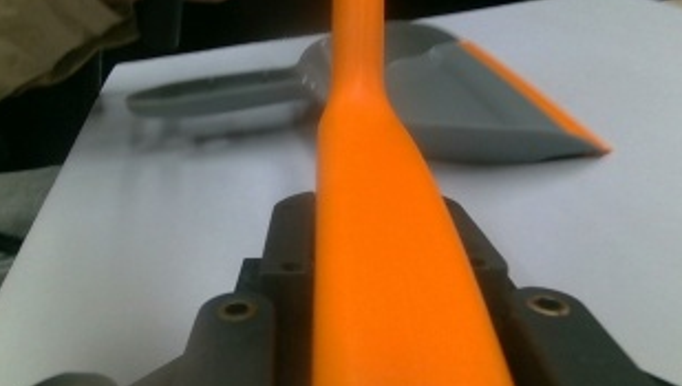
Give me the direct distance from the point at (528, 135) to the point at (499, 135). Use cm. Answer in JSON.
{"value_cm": 1.4}
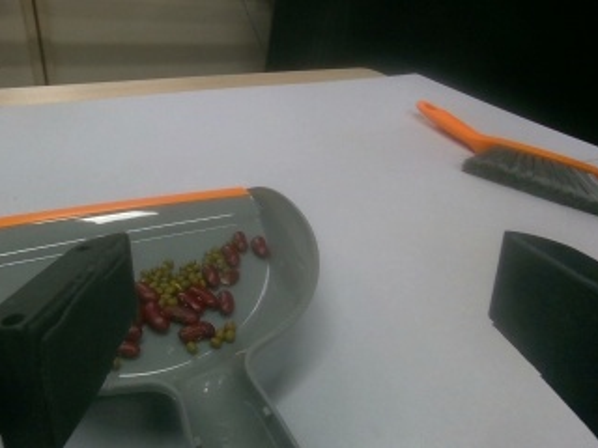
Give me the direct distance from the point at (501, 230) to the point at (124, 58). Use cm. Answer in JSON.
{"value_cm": 144.9}
